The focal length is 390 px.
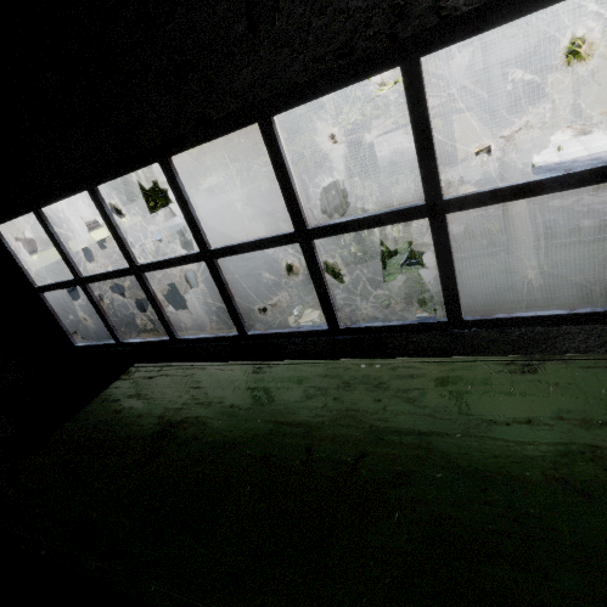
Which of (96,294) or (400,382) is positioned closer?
(400,382)

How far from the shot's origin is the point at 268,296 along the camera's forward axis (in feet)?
42.7

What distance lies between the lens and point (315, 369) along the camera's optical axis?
3315 mm

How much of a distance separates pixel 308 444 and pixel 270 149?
8.66 feet

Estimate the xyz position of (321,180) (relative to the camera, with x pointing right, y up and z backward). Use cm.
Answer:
(90, 600, -1933)

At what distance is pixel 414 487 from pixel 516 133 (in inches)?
1039

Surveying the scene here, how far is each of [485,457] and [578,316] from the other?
2013 mm

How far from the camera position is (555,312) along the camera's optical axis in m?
3.42

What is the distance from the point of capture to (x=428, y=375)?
2783 mm

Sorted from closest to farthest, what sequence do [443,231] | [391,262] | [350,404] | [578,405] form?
[578,405], [350,404], [443,231], [391,262]

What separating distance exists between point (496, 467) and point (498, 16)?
2.80 m

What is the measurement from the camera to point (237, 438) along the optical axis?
9.31ft

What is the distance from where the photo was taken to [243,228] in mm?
13508

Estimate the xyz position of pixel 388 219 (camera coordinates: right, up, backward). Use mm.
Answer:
(773, 757, -3563)

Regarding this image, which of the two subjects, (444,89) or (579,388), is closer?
(579,388)

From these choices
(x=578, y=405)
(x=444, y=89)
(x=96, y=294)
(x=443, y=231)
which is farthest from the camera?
(x=444, y=89)

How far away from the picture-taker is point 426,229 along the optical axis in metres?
14.2

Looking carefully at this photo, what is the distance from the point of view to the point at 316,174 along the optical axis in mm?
18914

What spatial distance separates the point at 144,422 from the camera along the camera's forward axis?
3.44 meters

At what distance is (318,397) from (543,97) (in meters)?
36.1

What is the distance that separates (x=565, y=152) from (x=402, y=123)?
15.0 m

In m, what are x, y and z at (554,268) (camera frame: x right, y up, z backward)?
(6.06, 0.84, -9.45)

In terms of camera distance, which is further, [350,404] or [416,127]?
[416,127]
